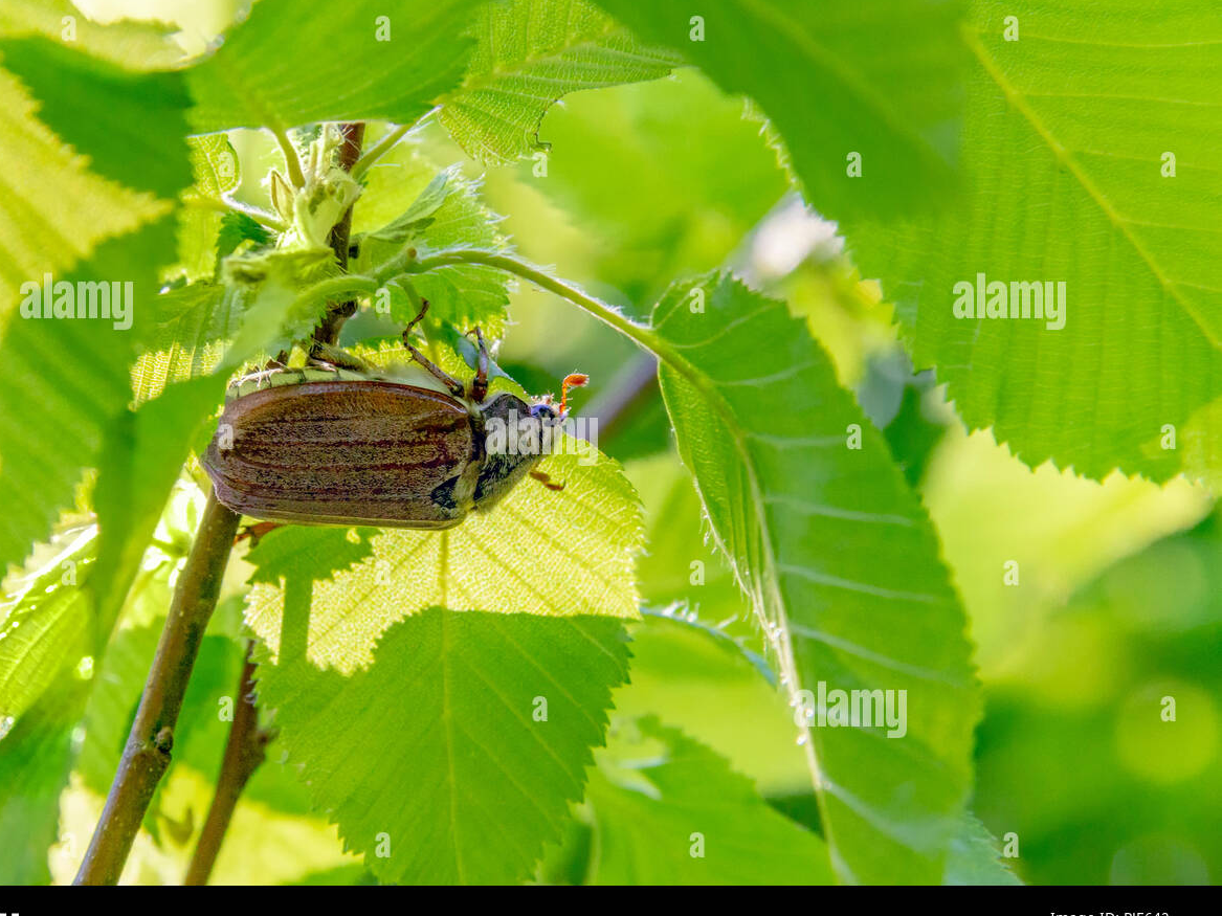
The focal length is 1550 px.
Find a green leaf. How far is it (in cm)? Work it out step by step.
Location: (827, 568)
Opposite edges: (713, 278), (941, 870)
Apparent span = sqrt((941 - 713)^2 + (870 - 278)^2) = 634 px
Physical span ≈ 4.7 cm
Distance = focal length * physical span / apparent span = 1550 * 4.7 / 634 = 11.5 cm
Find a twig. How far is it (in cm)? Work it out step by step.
Location: (161, 697)
Opposite edges: (100, 883), (227, 507)
Apparent span = sqrt((227 - 100)^2 + (883 - 507)^2) = 397 px
Physical span ≈ 3.3 cm
Distance = focal length * physical span / apparent span = 1550 * 3.3 / 397 = 12.9 cm
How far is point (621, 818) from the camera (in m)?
0.180
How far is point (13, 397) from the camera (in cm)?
10.3
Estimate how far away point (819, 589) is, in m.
0.116
